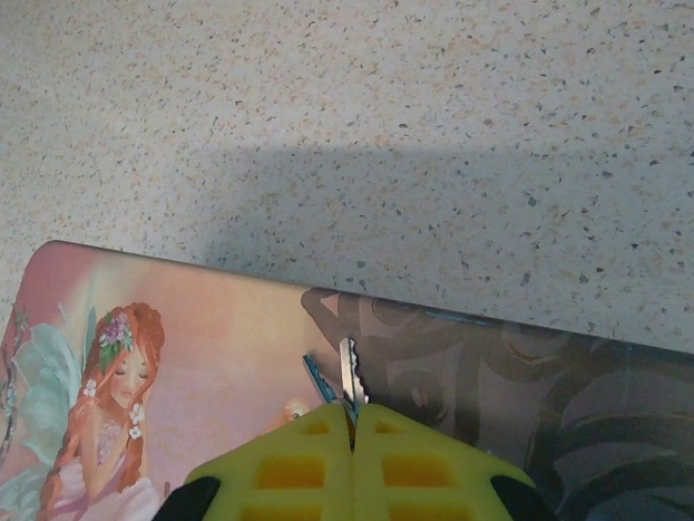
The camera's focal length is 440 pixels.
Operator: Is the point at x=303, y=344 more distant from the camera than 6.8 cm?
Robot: Yes
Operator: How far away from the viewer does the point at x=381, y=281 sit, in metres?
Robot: 0.198 m
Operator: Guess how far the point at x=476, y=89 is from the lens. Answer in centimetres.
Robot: 19.9 cm
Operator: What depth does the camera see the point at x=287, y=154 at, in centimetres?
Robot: 23.8 cm
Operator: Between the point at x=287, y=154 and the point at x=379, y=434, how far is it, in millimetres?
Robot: 188 mm
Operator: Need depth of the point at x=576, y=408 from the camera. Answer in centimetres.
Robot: 8.7 cm
